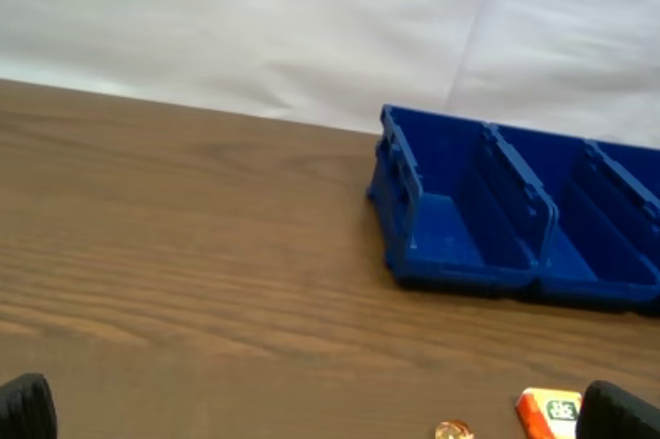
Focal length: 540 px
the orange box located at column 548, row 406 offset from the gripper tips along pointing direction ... 16.5 cm.
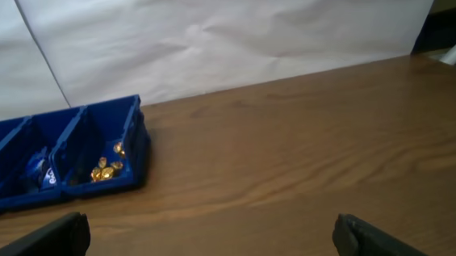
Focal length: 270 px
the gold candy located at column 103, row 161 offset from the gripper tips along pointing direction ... 27.2 cm.
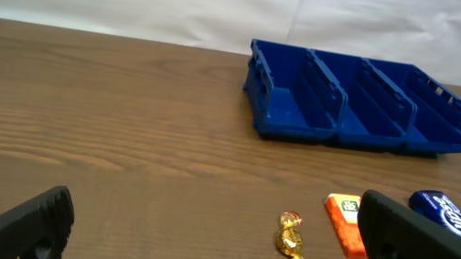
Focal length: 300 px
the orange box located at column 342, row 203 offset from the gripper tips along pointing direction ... 16.5 cm.
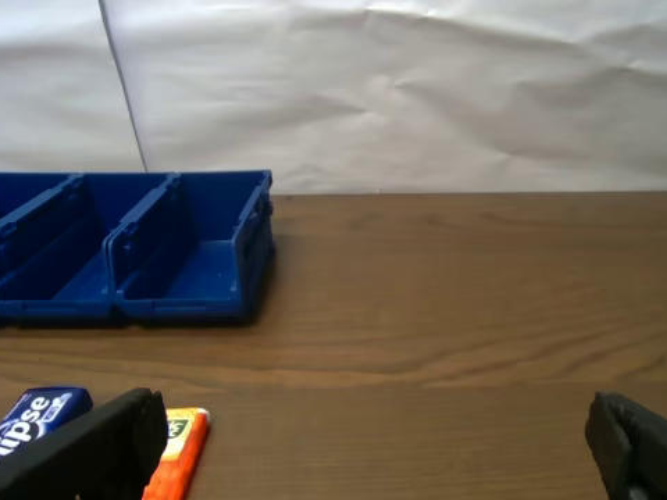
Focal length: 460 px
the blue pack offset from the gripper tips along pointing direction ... 12.0 cm.
